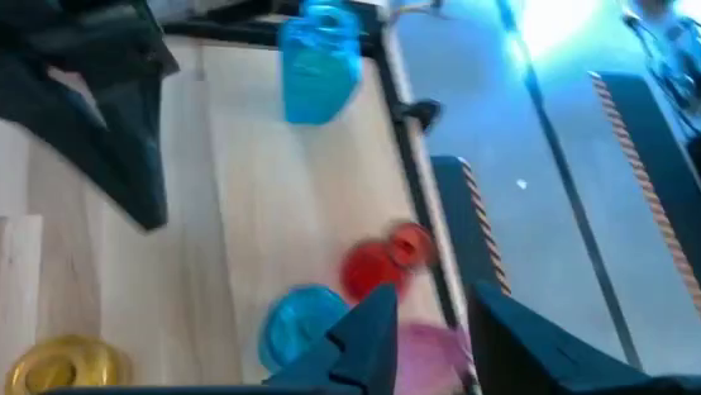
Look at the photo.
Input: Robot self-check: advance 0.3m in gripper direction; still short of the pink vase at (420,355)?
(1) Yes
(2) No
Output: (2) No
